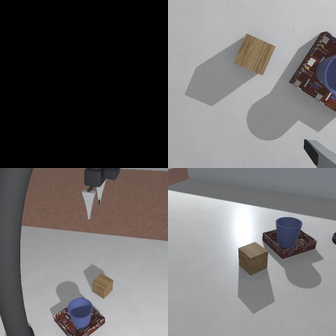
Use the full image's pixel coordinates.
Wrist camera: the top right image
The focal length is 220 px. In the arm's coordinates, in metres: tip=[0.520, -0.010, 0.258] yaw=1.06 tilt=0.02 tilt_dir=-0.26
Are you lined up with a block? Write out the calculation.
Block: at (254, 54)
Going straight down, the gripper lands at: (234, 76)
Error right in the image ≈ 0.036 m
Error up in the image ≈ 0.049 m
Image right, in the arm's axes = (cos(yaw), sin(yaw)) = (cos(1.06), sin(1.06)) = (0.489, 0.872)
Image up, in the arm's axes = (-sin(yaw), cos(yaw)) = (-0.872, 0.489)
Move = error right × image right + error up × image up = 0.036 × (0.489, 0.872) + 0.049 × (-0.872, 0.489) = (-0.025, 0.055) m
Target = tip + move = (0.520, -0.010) + (-0.025, 0.055) = (0.495, 0.045) m
Length of the move = √((-0.025)² + 0.055²) = 0.060 m
Lined up (within 0.02 m)? 0.060 ≥ 0.02, so no
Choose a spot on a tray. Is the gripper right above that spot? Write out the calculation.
Tray: at (311, 78)
Going straight down, the gripper lands at: (234, 76)
Error right in the image ≈ 0.163 m
Error up in the image ≈ 0.003 m
Image right, in the arm's axes = (cos(yaw), sin(yaw)) = (cos(1.06), sin(1.06)) = (0.489, 0.872)
Image up, in the arm's axes = (-sin(yaw), cos(yaw)) = (-0.872, 0.489)
Move = error right × image right + error up × image up = 0.163 × (0.489, 0.872) + 0.003 × (-0.872, 0.489) = (0.077, 0.144) m
Target = tip + move = (0.520, -0.010) + (0.077, 0.144) = (0.597, 0.134) m
Length of the move = √(0.077² + 0.144²) = 0.163 m
Lined up (within 0.02 m)? 0.163 ≥ 0.02, so no
